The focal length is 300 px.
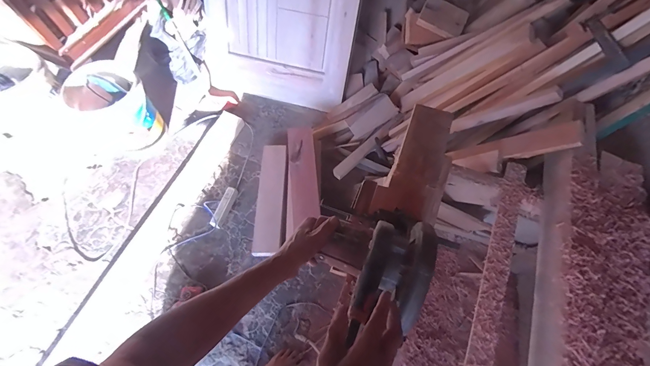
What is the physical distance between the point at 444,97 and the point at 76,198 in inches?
70.86

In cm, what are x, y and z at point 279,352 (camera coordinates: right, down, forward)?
(-18.4, 68.2, 118.5)

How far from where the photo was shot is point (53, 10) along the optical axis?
1413 millimetres

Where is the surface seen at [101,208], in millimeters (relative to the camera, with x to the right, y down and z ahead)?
(-1084, 123, 1434)

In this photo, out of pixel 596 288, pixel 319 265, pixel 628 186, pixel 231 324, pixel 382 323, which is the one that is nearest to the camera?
pixel 382 323

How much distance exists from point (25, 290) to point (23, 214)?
37.4cm

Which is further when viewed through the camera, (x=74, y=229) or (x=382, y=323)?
(x=74, y=229)

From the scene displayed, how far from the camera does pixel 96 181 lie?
147.9 centimetres

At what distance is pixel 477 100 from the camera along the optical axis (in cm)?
115.9

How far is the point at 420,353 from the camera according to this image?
1.162 m

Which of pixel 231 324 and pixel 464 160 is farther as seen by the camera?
pixel 464 160

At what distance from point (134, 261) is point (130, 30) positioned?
148.8cm

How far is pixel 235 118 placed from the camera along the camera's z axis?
1630 mm

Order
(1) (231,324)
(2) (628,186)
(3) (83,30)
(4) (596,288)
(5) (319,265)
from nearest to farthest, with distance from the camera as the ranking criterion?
1. (1) (231,324)
2. (4) (596,288)
3. (2) (628,186)
4. (5) (319,265)
5. (3) (83,30)

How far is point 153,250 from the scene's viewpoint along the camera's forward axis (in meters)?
1.323

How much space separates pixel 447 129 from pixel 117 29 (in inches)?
74.27

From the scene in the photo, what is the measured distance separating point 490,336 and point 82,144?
6.118 ft

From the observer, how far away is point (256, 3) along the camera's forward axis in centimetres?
146.3

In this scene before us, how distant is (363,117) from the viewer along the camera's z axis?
150.7 cm

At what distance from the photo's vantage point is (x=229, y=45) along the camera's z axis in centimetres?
160.4

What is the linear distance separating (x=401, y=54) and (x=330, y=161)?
68.4 cm

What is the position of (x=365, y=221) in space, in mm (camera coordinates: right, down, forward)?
(93, 88, 673)

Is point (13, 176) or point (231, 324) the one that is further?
point (13, 176)
